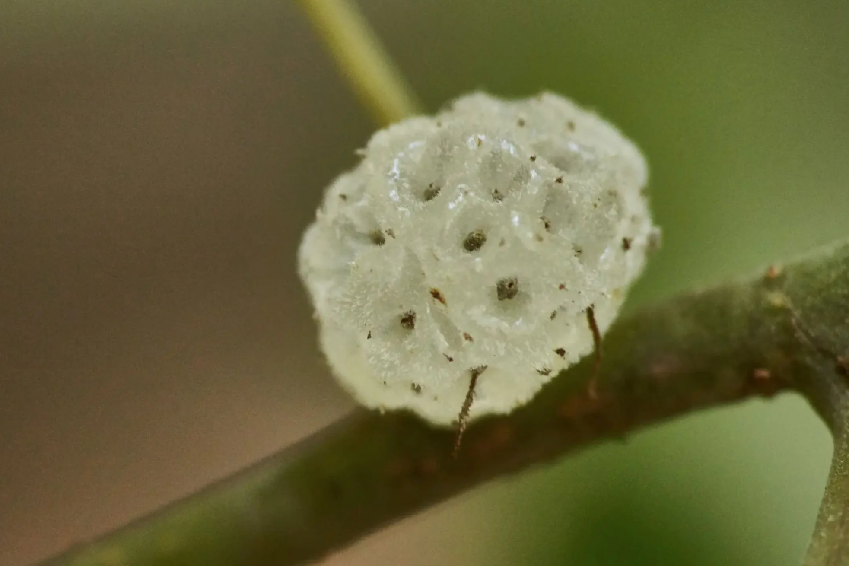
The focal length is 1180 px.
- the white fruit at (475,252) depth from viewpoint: 0.03 meters
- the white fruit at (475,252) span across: 0.01 meters
